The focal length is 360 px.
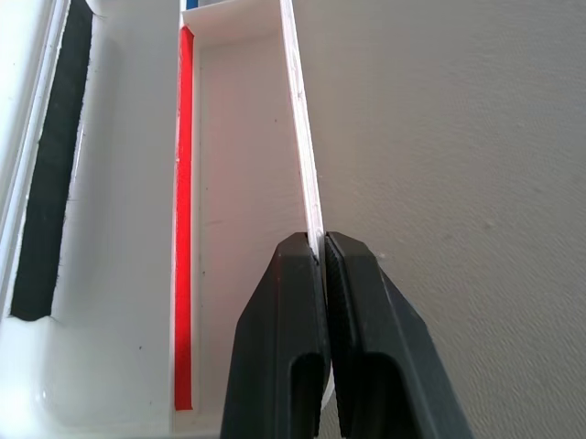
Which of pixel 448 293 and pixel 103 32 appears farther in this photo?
pixel 103 32

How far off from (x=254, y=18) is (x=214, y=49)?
0.019 m

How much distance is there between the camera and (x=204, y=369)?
9.3 centimetres

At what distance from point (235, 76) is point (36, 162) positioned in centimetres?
7.1

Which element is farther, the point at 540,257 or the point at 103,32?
the point at 103,32

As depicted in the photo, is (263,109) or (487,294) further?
(263,109)

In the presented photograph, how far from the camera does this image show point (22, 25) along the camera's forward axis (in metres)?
0.114

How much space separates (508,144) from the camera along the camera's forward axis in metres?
0.111

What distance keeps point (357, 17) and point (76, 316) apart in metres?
0.142

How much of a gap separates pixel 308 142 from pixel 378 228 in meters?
0.033

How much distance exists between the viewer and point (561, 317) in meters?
0.090

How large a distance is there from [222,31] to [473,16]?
0.093 m

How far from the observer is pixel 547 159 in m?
0.106

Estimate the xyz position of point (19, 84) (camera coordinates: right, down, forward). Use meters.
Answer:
(-0.084, -0.042, 0.109)

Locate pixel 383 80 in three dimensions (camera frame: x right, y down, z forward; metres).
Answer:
(0.032, -0.049, 0.127)

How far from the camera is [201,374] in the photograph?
0.093 metres

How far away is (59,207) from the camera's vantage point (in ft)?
0.365

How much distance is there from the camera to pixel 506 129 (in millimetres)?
113

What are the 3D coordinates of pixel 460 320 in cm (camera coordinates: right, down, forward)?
(4.4, 2.6, 9.4)

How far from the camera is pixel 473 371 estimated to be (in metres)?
0.089

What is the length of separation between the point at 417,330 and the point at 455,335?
38mm
